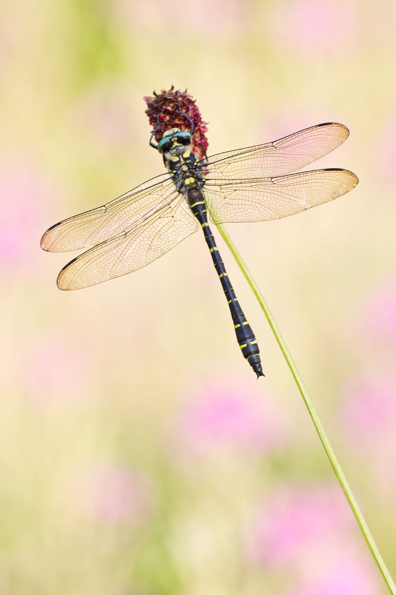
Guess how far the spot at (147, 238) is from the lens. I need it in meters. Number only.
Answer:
0.238
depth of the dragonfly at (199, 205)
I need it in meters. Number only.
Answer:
0.237
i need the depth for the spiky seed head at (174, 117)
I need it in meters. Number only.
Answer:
0.206
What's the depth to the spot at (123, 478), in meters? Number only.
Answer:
0.313
